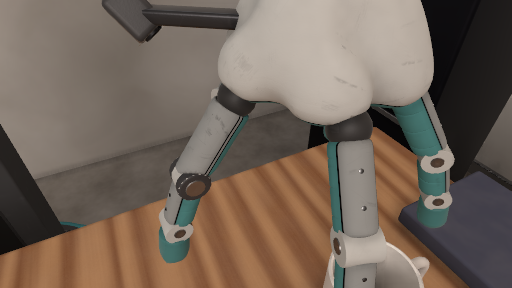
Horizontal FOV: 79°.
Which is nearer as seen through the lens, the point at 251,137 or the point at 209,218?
the point at 209,218

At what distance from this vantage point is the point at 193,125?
1.865 metres

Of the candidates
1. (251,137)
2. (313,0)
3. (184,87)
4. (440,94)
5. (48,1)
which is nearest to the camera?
(313,0)

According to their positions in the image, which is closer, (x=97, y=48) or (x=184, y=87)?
(x=97, y=48)

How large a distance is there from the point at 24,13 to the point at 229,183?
1226 mm

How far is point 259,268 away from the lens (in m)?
0.415

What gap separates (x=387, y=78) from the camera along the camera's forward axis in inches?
4.96

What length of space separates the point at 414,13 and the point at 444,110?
0.972m

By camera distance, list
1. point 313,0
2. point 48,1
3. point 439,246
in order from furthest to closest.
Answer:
point 48,1 → point 439,246 → point 313,0

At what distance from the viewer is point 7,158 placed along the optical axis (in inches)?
28.87

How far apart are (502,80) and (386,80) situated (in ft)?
3.848

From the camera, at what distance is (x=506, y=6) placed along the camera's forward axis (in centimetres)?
79.5

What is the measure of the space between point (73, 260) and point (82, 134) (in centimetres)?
133.7

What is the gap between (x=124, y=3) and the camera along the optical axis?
0.152 metres

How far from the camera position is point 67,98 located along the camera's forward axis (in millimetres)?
1456

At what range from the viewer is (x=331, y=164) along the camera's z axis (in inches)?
5.14

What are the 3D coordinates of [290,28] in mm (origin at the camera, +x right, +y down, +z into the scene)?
(13, -42, 115)

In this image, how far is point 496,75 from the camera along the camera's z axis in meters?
0.976

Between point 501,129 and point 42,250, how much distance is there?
1.868 m

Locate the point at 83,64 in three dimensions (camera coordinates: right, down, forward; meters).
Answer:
(-0.775, -0.357, 1.407)

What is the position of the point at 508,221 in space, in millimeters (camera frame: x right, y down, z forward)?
(354, 109, 440)

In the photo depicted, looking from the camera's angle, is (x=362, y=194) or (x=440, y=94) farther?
(x=440, y=94)

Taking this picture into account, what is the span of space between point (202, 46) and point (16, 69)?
809 mm
